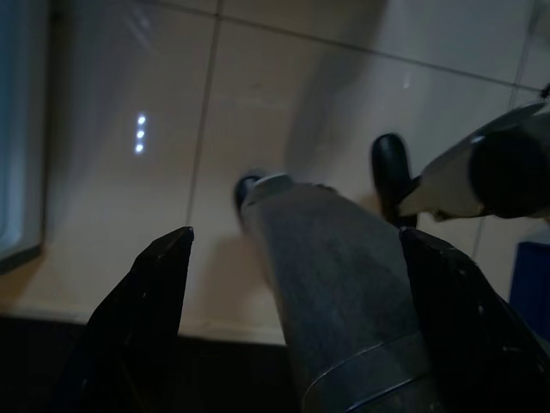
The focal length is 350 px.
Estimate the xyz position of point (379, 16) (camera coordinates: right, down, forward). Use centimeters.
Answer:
(17.7, -32.9, 61.2)

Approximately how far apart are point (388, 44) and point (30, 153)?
0.618m

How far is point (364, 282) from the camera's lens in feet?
0.398

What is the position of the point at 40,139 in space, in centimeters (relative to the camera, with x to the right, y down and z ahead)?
(-37.8, -10.3, 55.4)

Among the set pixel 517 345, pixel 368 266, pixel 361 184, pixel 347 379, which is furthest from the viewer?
pixel 361 184

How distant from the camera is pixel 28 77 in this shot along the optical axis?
50.5 centimetres

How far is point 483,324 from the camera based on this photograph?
2.78 inches

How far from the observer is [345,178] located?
648 millimetres

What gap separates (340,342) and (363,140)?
0.575 meters

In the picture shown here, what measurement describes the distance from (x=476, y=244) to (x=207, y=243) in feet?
1.747

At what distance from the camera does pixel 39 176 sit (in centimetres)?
56.2

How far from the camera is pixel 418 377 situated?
0.088m

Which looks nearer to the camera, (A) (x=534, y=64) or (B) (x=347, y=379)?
(B) (x=347, y=379)

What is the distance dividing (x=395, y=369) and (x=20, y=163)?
1.957 feet

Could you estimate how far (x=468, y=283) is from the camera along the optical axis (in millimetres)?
78

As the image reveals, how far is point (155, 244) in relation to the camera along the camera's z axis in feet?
0.316

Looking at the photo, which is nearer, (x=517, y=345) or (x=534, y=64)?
(x=517, y=345)

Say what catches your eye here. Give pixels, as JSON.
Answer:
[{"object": "tiled floor", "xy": [173, 172]}]
